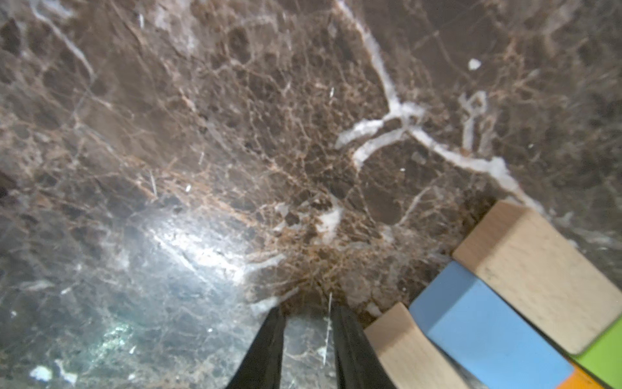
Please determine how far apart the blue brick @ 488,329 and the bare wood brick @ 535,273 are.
26 millimetres

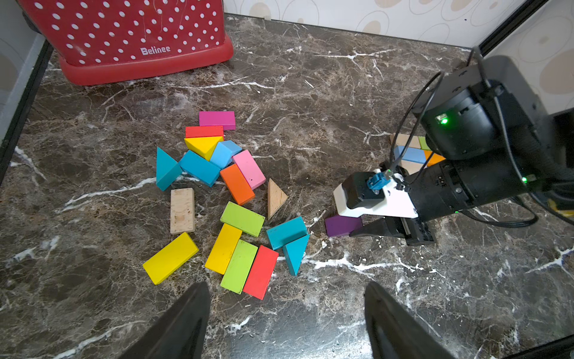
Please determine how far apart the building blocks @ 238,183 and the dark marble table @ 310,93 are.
255 millimetres

